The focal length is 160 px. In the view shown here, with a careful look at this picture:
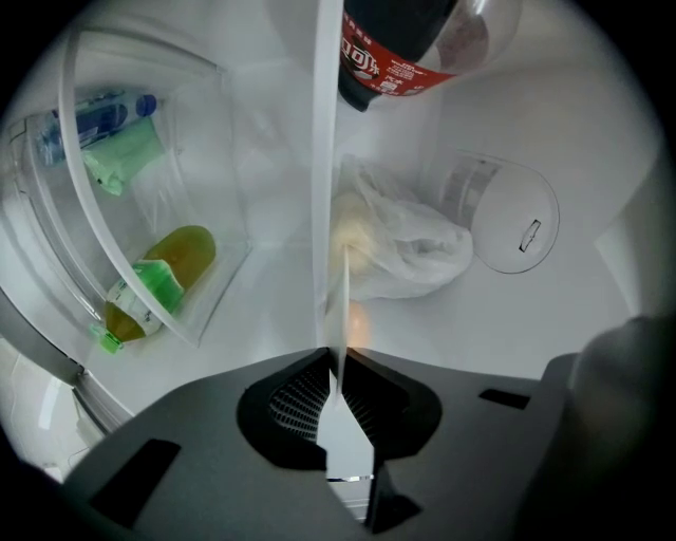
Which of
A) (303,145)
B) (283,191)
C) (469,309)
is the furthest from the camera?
(283,191)

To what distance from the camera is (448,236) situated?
0.575 feet

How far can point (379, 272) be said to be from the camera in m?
0.224

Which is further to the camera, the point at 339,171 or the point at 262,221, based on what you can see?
the point at 262,221

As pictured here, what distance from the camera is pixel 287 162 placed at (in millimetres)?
271

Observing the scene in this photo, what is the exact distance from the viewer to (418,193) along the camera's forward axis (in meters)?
0.279

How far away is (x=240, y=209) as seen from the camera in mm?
322

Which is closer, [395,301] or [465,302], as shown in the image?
[465,302]

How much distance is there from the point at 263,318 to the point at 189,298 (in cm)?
16.7

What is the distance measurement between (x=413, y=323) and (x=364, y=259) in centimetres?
14.7

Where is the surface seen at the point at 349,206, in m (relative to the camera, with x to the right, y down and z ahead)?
(0.018, -0.093, 0.222)

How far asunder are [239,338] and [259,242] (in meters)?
0.246

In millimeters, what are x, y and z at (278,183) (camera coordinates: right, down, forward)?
(-120, -180, 295)

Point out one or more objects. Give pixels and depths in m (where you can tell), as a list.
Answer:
- dark cola bottle [396,53]
- plate [327,159]
- yellow drink bottle [158,280]
- white plastic bag [407,243]: 0.204 m

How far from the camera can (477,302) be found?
0.172 metres

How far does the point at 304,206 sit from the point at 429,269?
274 millimetres

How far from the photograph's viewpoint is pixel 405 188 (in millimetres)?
280

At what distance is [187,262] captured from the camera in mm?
238
